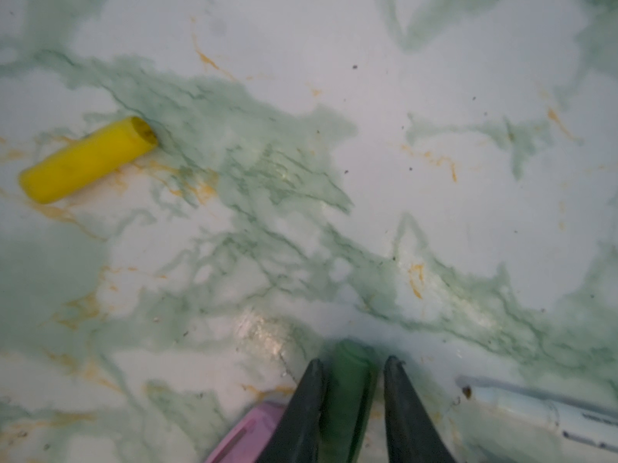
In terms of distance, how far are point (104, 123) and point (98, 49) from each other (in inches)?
0.96

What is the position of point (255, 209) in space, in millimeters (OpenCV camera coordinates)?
(-19, -8, 99)

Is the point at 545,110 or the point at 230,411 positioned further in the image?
the point at 230,411

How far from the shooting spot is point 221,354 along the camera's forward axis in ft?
0.344

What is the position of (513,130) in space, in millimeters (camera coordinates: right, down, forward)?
(73, -34, 82)

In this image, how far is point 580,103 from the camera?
0.078 metres

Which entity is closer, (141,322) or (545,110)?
(545,110)

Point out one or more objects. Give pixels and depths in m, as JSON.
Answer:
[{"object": "green cap", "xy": [348, 393], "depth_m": 0.084}]

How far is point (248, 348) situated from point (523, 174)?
11.8 centimetres

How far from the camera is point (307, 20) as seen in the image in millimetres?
92

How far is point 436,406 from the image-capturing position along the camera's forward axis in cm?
9.3

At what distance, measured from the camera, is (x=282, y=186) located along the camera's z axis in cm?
9.7

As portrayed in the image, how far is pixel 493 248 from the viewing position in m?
0.086

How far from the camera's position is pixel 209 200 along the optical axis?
0.333 ft

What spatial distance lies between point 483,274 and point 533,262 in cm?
1.9

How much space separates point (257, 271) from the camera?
0.101 meters

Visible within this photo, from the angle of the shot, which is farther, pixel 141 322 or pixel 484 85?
pixel 141 322

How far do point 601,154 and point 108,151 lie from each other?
17.2cm
